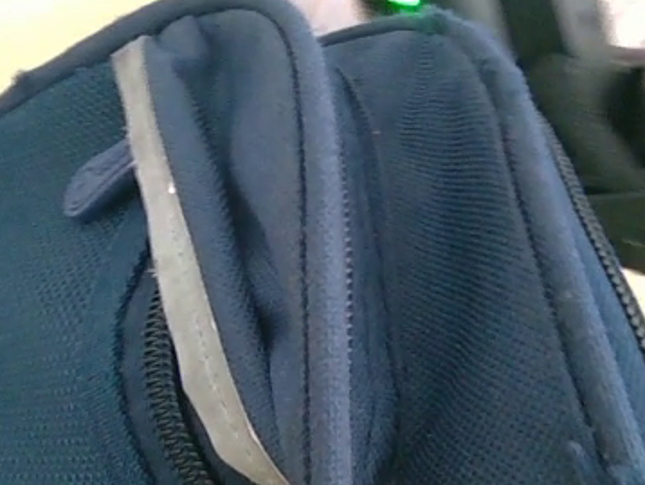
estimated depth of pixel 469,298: 10 cm
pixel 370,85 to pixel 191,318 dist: 5 cm
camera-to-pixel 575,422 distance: 9 cm
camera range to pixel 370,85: 12 cm
